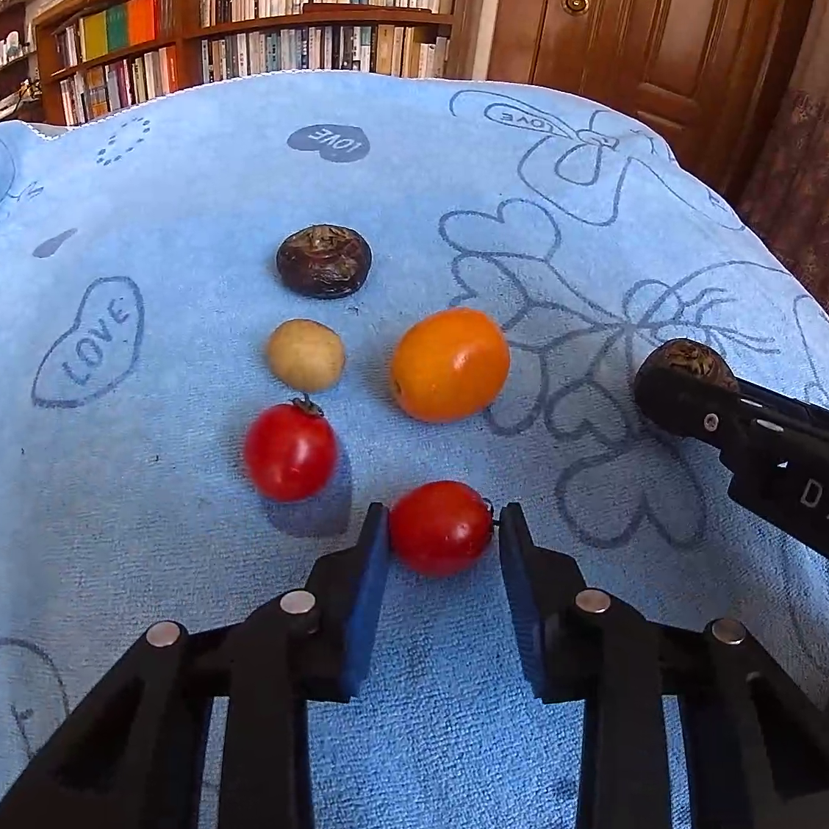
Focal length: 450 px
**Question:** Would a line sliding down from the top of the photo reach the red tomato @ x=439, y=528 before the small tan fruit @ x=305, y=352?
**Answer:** No

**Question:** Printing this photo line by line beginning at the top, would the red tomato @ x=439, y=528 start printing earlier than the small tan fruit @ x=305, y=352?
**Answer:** No

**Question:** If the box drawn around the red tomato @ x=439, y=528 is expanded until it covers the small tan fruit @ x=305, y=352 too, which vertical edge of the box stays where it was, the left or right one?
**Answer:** Right

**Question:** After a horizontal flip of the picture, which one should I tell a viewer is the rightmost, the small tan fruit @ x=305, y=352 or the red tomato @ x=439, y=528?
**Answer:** The small tan fruit

